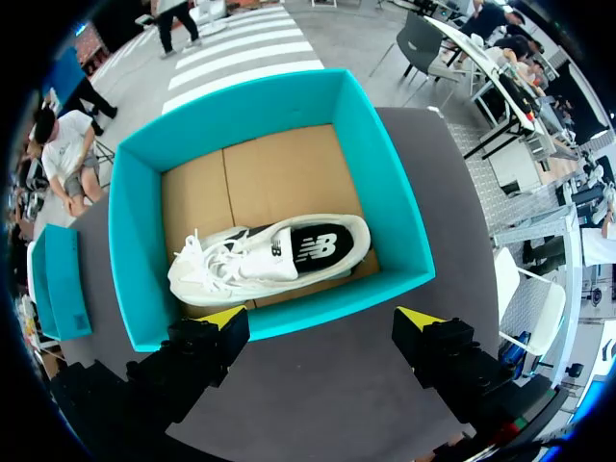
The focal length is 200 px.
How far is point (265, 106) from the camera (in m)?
0.250
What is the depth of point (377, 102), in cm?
133.6
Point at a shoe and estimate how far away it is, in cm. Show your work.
Position in the image: (243, 264)
Edge pixels: (264, 226), (274, 293)
Span in pixels = sqrt((274 - 264)^2 + (293 - 226)^2) = 68 px
Physical span: about 7.2 cm
Distance from the camera = focal length * physical span / span in pixels = 200 * 7.2 / 68 = 21.2 cm
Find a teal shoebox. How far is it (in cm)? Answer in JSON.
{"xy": [287, 101], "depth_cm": 25.5}
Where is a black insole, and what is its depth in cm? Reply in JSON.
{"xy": [320, 245], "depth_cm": 27.2}
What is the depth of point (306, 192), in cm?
32.4
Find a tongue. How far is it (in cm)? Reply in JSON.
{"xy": [268, 262], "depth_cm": 20.3}
